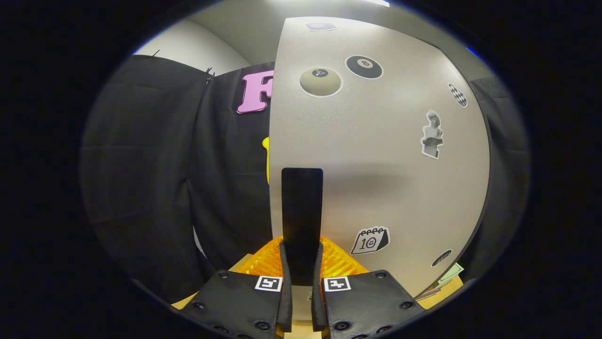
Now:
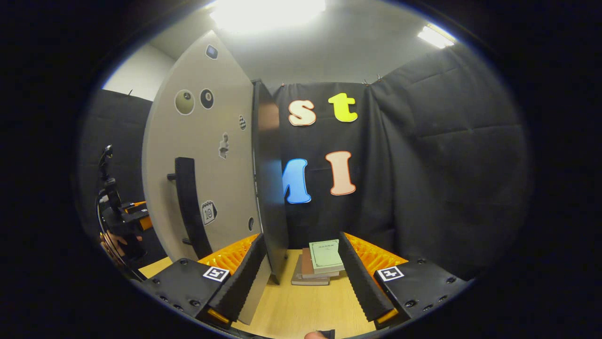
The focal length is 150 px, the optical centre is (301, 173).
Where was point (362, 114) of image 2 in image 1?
hidden
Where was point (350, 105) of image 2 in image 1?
hidden
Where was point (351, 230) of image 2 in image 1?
hidden
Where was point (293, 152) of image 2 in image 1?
hidden
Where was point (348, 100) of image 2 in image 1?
hidden
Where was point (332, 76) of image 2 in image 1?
hidden
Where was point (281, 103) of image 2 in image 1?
hidden
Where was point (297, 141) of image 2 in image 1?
hidden
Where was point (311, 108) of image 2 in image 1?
hidden
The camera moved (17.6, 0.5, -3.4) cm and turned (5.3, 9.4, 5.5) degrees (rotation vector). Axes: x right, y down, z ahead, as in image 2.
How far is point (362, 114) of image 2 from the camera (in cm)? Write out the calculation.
In image 1: hidden, so can't triangulate
Depth ≈ 90.8 cm
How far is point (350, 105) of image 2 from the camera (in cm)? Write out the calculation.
In image 1: hidden, so can't triangulate
Depth ≈ 92.9 cm
